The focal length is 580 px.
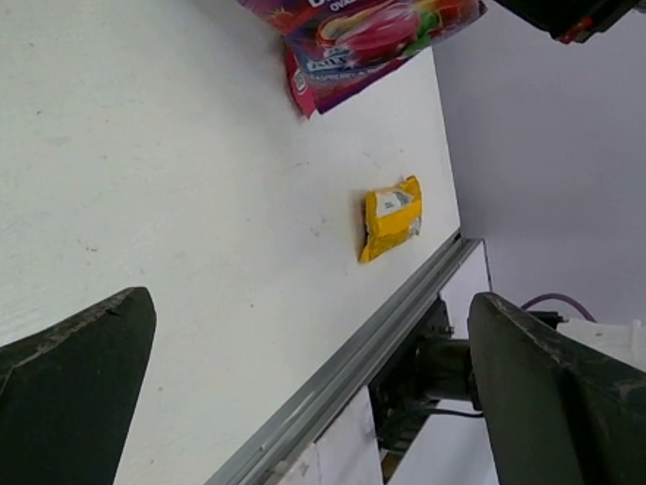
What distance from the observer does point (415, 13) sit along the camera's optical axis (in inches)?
13.07

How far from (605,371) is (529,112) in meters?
0.702

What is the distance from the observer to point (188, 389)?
13.12 inches

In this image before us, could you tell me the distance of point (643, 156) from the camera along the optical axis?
0.688 metres

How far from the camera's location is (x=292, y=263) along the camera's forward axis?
42.8cm

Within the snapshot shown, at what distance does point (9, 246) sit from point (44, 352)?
0.173m

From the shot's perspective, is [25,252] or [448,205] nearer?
[25,252]

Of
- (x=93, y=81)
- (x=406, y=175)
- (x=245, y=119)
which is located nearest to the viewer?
(x=93, y=81)

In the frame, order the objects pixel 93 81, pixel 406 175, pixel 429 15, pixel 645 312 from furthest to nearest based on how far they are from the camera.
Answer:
pixel 645 312, pixel 406 175, pixel 429 15, pixel 93 81

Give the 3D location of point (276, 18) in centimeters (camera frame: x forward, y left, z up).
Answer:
(32.9, 2.7, 12.9)

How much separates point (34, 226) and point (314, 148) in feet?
0.812

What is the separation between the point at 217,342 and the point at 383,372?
224 millimetres

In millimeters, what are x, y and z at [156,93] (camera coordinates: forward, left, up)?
(322, 94, 84)

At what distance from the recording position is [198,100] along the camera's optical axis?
351mm

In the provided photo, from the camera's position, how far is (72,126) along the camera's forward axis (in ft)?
0.907

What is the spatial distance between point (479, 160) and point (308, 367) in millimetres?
454

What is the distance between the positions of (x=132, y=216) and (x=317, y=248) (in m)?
0.183

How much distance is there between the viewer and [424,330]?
61.7 cm

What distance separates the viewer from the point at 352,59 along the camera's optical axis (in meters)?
0.354

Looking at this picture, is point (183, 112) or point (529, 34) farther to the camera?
point (529, 34)

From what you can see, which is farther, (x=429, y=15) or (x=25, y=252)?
(x=429, y=15)

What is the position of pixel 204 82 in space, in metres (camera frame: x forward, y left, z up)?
(0.357, 0.074, 0.099)

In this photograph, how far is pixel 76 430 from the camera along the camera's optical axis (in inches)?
4.25
